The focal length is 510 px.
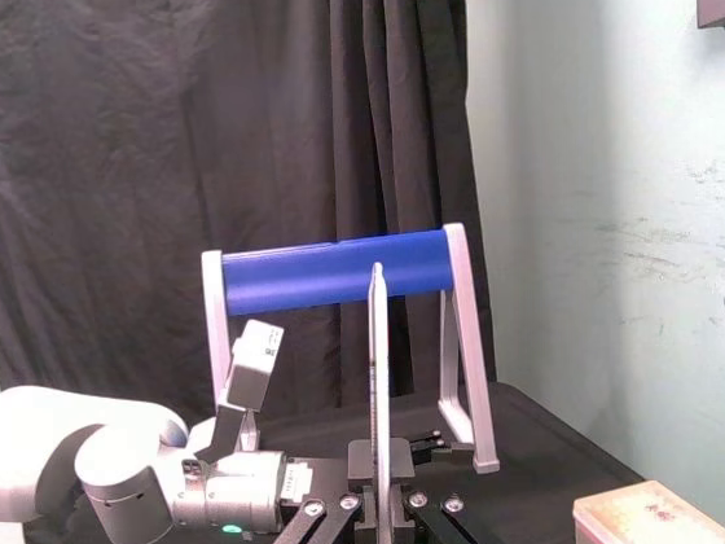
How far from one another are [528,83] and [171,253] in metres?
0.93

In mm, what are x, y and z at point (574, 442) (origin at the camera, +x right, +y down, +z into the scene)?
(256, 206, 621)

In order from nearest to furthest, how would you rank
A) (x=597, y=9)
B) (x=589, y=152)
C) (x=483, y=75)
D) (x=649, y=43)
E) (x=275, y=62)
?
1. (x=649, y=43)
2. (x=597, y=9)
3. (x=589, y=152)
4. (x=275, y=62)
5. (x=483, y=75)

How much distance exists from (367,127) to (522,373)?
0.75 metres

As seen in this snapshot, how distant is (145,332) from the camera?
1.31 metres

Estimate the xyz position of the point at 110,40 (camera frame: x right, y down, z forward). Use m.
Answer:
(-0.614, -0.564, 1.214)

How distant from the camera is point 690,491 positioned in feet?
2.76

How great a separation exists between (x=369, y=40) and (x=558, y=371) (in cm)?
81.8

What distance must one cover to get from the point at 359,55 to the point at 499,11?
1.228ft

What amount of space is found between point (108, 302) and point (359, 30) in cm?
92.0

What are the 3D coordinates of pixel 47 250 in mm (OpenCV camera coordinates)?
(-837, -57, 1319)

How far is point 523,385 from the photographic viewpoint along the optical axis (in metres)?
1.33

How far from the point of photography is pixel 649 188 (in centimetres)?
82.4

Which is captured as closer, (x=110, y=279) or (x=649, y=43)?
(x=649, y=43)

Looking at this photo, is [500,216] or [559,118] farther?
[500,216]

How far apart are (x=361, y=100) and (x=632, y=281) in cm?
62.2

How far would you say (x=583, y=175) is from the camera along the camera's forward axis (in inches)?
38.45

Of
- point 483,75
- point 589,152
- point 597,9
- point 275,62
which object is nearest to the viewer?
point 597,9

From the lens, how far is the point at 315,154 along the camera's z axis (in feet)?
3.74

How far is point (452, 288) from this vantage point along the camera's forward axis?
593mm

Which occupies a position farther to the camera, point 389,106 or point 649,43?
point 389,106

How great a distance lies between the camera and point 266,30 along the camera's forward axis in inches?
45.89

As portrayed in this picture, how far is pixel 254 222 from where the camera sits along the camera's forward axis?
4.052 feet
